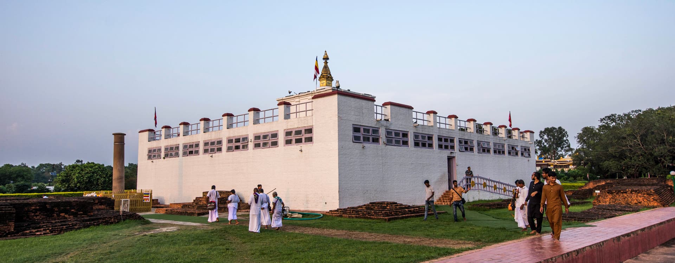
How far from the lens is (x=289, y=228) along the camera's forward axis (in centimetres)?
1541

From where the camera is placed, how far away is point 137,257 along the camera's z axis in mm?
9875

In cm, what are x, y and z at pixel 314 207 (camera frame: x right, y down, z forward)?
(-113, 374, 2195)

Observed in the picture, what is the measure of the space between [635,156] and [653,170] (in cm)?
210

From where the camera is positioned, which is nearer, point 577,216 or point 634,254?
point 634,254

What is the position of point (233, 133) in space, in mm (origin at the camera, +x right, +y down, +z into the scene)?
(-6310, 138, 27141)

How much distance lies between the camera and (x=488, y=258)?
26.7 feet

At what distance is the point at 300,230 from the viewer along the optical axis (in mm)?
14727

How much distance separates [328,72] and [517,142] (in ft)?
52.4

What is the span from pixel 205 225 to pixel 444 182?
15.3 m

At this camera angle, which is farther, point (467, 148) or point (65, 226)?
point (467, 148)

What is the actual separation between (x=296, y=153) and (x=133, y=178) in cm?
3513

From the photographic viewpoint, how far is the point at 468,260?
8008mm

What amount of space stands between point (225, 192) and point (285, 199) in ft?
15.3

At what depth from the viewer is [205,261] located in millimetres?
9383

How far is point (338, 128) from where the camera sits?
21359mm

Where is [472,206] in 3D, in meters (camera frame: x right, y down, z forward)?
(6.86, 3.82, 22.81)

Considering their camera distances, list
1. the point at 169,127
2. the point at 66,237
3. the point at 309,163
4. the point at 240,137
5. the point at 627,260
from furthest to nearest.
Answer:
the point at 169,127 → the point at 240,137 → the point at 309,163 → the point at 66,237 → the point at 627,260

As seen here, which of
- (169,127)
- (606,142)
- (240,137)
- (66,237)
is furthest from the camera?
(606,142)

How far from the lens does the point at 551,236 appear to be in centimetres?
1102

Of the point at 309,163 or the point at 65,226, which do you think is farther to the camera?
the point at 309,163

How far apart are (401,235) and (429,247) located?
2840mm

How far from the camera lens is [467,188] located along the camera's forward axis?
28.4 meters
